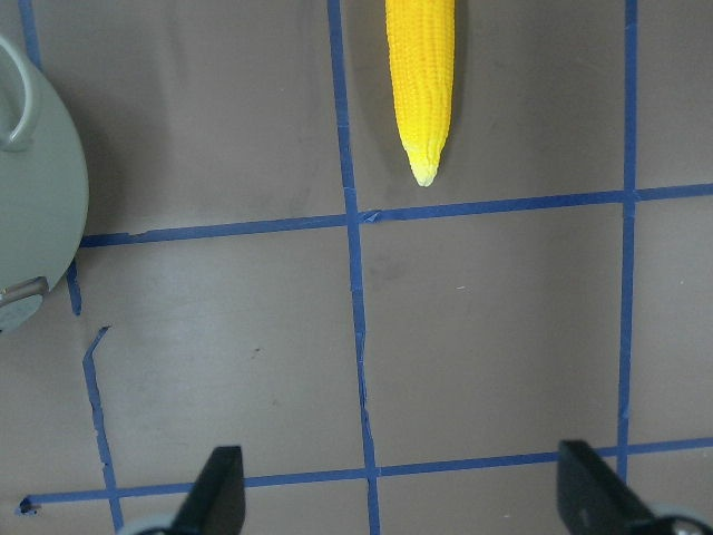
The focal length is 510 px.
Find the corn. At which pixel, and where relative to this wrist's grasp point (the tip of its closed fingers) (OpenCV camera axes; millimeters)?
[420, 78], offset (31, -195, 215)

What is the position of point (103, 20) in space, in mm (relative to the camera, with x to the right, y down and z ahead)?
(-204, -191, 402)

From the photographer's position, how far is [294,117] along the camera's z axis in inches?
16.51

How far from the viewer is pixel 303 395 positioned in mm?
468

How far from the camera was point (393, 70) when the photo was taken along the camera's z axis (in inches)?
15.16

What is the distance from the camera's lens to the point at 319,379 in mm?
465

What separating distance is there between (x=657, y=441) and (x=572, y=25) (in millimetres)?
383

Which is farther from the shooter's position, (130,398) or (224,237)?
(130,398)

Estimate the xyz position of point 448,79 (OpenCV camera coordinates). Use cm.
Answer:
(6.3, -13.7, 38.2)

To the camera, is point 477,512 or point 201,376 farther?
point 477,512

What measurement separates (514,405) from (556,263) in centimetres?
13.6

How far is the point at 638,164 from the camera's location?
43.2 cm

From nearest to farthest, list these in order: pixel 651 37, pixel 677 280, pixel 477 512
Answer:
pixel 651 37, pixel 677 280, pixel 477 512

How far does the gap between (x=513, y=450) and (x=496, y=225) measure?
0.214m

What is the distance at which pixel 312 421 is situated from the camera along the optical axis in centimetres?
47.4

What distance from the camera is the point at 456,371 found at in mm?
466

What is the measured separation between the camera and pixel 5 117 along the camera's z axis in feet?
1.011

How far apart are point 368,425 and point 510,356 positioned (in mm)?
145
